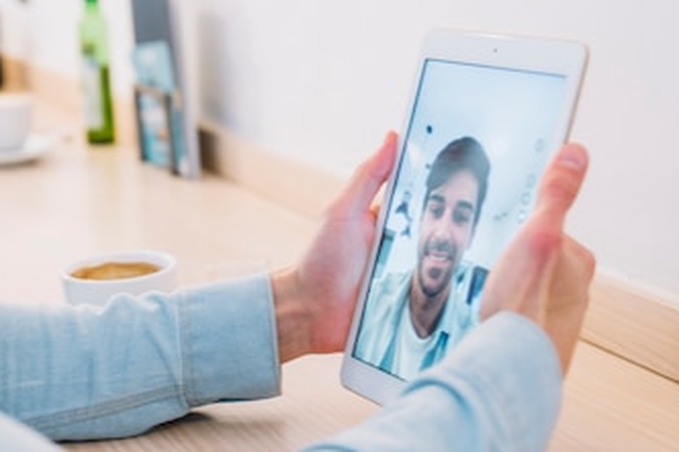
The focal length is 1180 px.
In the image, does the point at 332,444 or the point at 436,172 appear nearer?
the point at 332,444

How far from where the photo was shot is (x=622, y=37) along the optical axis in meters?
1.00

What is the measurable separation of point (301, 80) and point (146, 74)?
323 mm

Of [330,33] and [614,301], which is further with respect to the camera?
[330,33]

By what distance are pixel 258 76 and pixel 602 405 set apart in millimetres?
783

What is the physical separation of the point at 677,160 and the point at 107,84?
110 centimetres

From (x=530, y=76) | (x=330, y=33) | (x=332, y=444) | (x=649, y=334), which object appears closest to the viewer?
(x=332, y=444)

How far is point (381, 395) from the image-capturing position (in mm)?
883

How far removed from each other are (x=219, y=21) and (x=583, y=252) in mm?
976

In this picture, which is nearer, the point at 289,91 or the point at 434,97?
the point at 434,97

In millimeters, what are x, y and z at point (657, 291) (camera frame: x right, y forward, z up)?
(262, 1002, -54)

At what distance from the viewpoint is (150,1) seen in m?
1.65

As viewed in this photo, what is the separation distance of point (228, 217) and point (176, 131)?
0.25 m

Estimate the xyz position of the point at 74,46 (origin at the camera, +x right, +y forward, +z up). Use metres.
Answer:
(-0.49, 2.14, 0.33)

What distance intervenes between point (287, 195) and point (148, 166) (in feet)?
0.99

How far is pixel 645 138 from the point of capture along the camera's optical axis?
100 centimetres

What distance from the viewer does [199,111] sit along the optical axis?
1729mm

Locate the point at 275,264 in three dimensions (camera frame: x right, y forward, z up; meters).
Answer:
(-0.07, 1.26, -0.04)

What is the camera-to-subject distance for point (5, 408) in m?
0.86

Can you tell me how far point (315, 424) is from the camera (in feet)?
2.93

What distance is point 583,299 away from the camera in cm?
75

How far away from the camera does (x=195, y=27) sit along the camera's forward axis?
5.60 feet

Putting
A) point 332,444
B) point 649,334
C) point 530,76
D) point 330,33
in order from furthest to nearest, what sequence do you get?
point 330,33 > point 649,334 > point 530,76 > point 332,444
